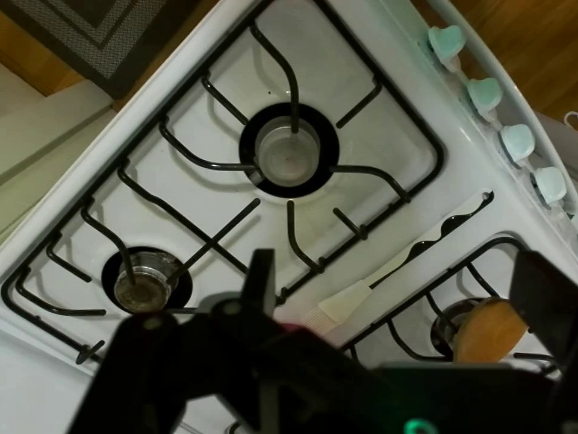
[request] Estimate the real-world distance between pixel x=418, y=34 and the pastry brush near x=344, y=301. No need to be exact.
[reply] ~29 cm
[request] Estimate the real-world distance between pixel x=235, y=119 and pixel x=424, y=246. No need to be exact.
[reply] ~25 cm
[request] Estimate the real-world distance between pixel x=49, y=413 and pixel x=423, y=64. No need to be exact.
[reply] ~54 cm
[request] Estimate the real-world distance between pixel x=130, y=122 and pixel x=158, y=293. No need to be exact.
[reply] ~19 cm
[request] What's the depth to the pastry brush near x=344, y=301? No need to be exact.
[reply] ~51 cm
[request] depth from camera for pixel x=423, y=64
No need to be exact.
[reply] ~40 cm
